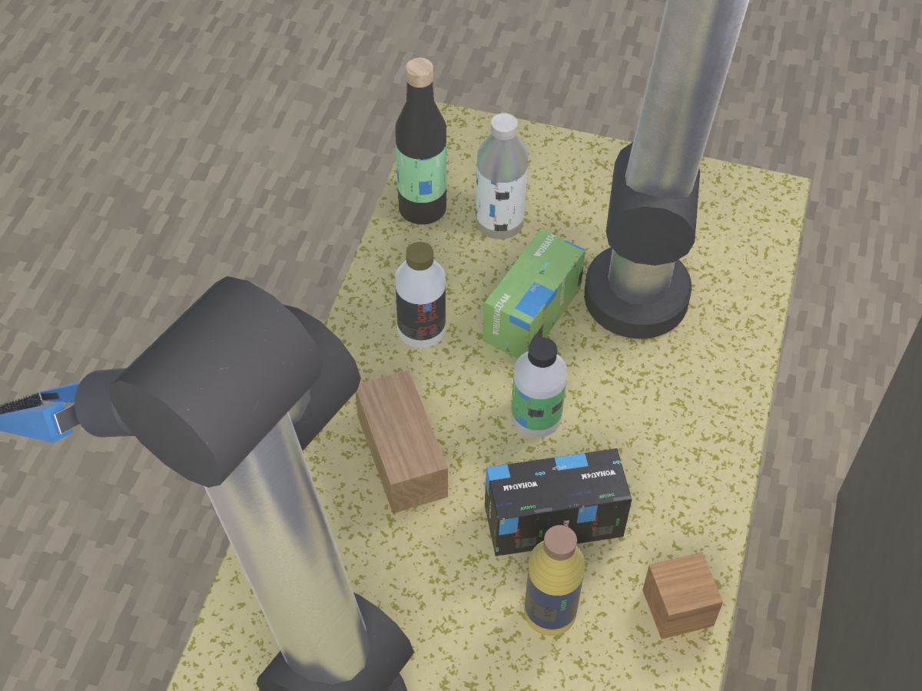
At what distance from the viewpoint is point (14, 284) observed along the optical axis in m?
2.529

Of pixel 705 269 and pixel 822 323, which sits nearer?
pixel 705 269

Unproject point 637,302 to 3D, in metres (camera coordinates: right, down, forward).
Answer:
(0.203, -0.049, 1.545)

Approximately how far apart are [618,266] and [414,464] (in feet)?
1.105

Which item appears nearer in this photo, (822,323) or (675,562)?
(675,562)

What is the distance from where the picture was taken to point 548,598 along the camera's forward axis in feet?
4.186

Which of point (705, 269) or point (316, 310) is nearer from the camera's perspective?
point (705, 269)

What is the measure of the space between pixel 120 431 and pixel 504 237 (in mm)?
651

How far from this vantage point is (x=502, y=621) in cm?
135.2

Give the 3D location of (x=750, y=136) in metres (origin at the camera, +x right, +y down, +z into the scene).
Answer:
(0.598, -0.433, 2.776)

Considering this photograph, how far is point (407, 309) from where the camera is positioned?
1.497 meters

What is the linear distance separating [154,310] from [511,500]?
4.356 ft

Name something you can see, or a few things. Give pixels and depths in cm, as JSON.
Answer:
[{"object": "bottle", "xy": [501, 180], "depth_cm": 156.4}]

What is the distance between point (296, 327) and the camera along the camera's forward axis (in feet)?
2.887

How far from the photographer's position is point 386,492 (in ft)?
4.695

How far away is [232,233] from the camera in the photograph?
260.9 cm

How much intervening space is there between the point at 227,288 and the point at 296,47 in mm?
2136

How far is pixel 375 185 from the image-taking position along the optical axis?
268.6 centimetres
